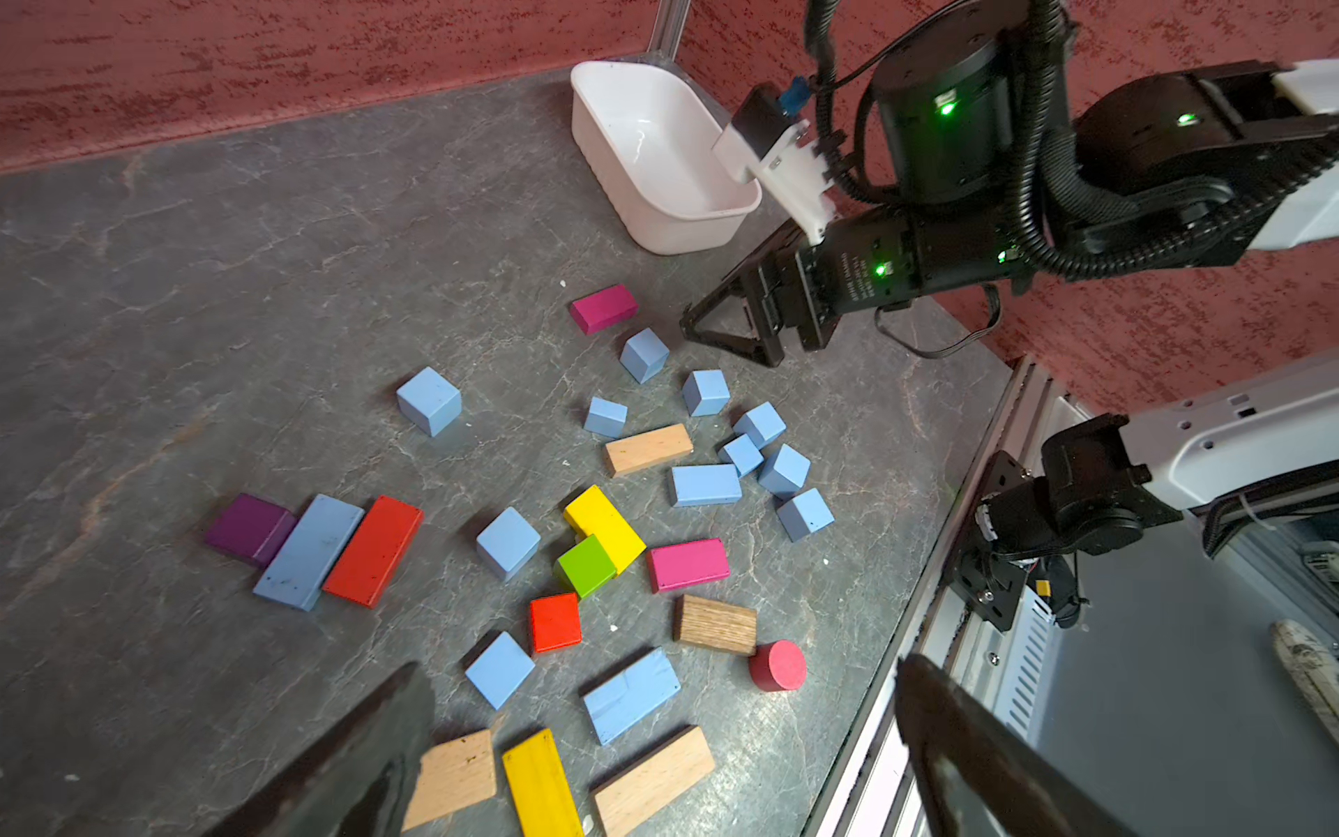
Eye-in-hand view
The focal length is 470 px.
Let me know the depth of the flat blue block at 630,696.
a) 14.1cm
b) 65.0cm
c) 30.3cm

c)

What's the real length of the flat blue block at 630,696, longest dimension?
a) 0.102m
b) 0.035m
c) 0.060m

c)

